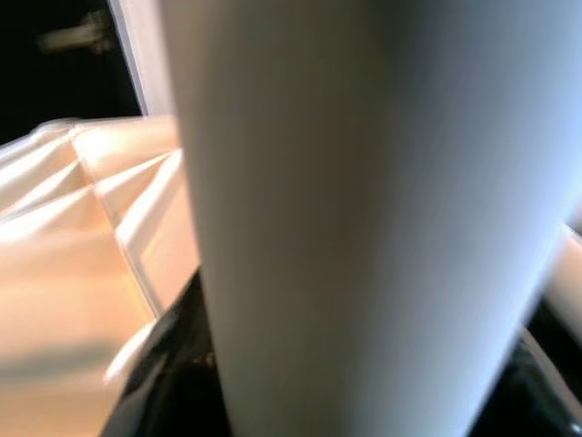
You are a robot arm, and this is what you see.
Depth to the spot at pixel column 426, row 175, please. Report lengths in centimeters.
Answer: 4.7
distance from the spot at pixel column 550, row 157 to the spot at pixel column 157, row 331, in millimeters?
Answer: 67
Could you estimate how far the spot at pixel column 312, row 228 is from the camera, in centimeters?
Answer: 5.2
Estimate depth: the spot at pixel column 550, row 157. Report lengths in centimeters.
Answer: 4.9
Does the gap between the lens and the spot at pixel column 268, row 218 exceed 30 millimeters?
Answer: Yes
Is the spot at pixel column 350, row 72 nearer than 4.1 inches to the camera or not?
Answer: Yes
